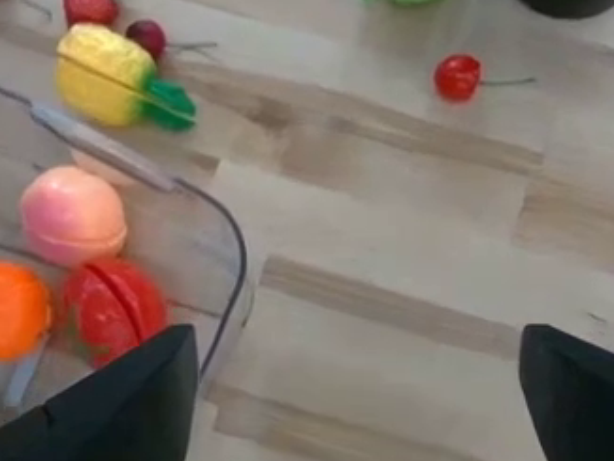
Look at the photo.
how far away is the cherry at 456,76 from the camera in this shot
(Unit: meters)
0.339 meters
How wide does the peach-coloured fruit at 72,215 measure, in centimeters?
5.0 centimeters
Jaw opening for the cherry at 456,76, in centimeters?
2.6 centimeters
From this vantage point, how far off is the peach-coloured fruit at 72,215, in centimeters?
30.5 centimeters
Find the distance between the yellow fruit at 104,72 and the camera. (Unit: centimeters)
32.3 centimeters
